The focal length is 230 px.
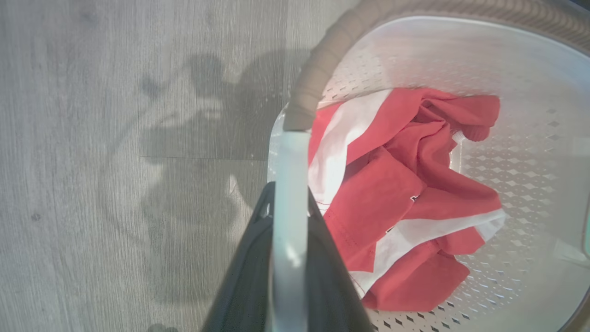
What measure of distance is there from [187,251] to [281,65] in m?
0.299

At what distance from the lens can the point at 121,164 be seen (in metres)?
0.282

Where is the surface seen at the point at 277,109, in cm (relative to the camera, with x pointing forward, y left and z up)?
(32.7, 2.3, 7.1)

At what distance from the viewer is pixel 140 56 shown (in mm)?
272

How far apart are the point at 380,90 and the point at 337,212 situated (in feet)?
0.374

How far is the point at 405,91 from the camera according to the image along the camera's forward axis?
0.201m

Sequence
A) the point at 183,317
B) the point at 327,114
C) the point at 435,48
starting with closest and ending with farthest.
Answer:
1. the point at 435,48
2. the point at 327,114
3. the point at 183,317

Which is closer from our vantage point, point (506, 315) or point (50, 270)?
point (506, 315)

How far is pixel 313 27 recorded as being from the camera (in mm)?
325

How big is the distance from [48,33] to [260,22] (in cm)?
25.0

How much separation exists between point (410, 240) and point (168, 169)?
0.960ft

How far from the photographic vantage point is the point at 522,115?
0.683 ft

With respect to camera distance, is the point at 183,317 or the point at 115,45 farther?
the point at 183,317

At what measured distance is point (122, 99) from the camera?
10.74 inches

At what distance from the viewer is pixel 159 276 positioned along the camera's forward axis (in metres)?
0.317

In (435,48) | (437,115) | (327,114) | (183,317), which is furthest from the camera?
(183,317)

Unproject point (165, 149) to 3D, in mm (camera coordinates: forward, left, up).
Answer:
(295, 168, 13)

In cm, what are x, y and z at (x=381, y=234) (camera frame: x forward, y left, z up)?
(18.0, -7.0, -6.0)

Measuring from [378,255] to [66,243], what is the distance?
37.7cm

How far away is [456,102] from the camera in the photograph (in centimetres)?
21.5

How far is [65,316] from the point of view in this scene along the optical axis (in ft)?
0.941

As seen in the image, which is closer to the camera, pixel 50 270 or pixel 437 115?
pixel 437 115

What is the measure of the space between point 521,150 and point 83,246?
528 millimetres
